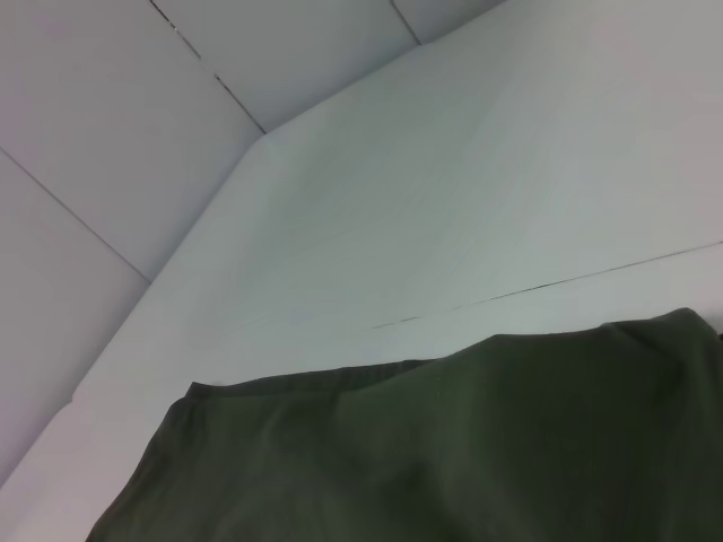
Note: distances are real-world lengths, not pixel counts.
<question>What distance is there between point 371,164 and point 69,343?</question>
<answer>A straight line from point 371,164 to point 69,343 would be 502 millimeters long.</answer>
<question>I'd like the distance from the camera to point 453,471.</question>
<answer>The estimated depth of point 453,471 from the camera is 361 millimeters.</answer>
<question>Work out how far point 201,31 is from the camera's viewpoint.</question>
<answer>The distance between the lens and point 201,31 is 1147 millimeters.</answer>
